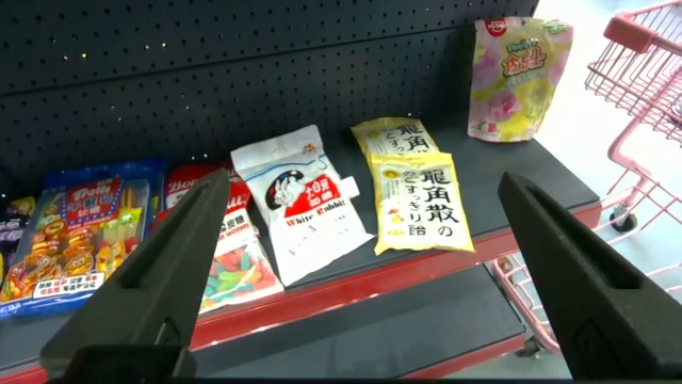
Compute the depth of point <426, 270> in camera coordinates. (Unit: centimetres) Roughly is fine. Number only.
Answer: 48
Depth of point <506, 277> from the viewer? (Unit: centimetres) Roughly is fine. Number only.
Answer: 85
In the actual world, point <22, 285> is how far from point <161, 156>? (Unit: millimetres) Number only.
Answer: 249
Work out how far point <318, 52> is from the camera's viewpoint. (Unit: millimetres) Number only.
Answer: 540
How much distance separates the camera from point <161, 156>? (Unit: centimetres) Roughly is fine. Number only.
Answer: 57
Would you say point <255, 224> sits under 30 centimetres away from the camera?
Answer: no
